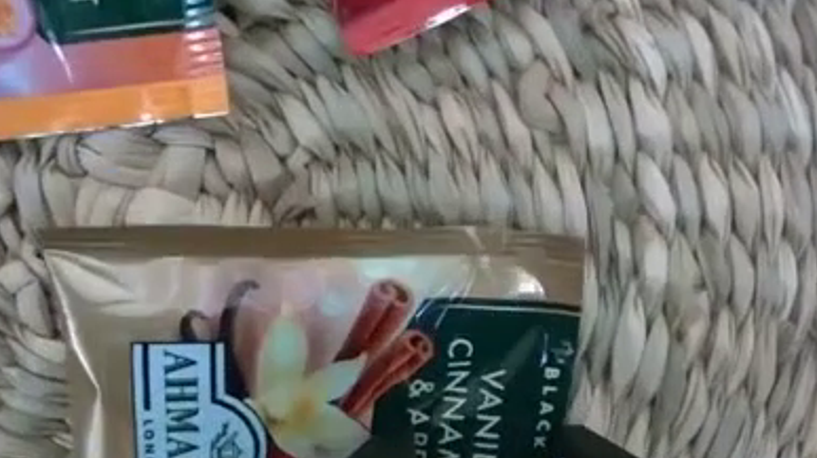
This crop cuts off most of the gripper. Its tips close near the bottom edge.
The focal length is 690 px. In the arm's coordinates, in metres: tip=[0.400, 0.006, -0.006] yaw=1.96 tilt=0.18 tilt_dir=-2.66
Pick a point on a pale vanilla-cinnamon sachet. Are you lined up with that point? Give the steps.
Pale vanilla-cinnamon sachet: at (302, 404)
Going straight down, the gripper lands at: (485, 443)
Error right in the picture ~ -0.027 m
Error up in the picture ~ 0.010 m
Picture right, in the arm's axes = (cos(yaw), sin(yaw)) = (cos(1.96), sin(1.96)) = (-0.379, 0.925)
Picture up, in the arm's axes = (-sin(yaw), cos(yaw)) = (-0.925, -0.379)
Move = error right * picture right + error up * picture up = -0.027 * (-0.379, 0.925) + 0.010 * (-0.925, -0.379) = (0.001, -0.029) m
Target = tip + move = (0.400, 0.006) + (0.001, -0.029) = (0.401, -0.023) m
Distance to move = sqrt(0.001**2 + (-0.029)**2) = 0.029 m
Lined up (within 0.02 m)? 0.029 >= 0.02, so no
